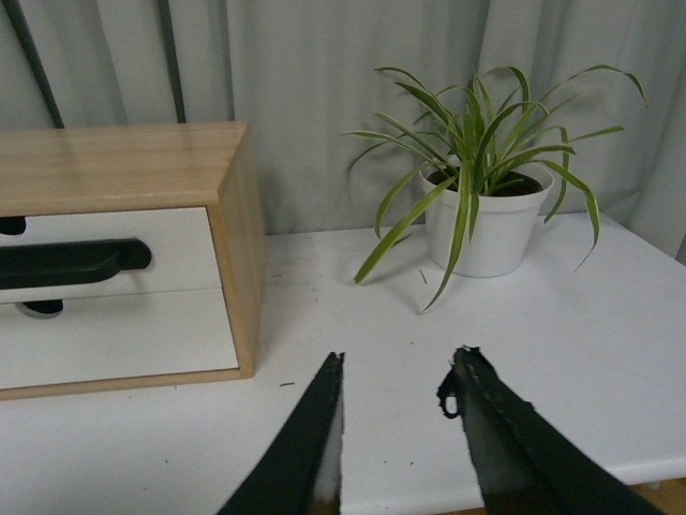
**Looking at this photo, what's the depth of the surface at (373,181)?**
The camera is 0.740 metres from the surface at (373,181).

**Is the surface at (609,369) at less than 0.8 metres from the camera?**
yep

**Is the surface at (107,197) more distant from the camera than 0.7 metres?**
nope

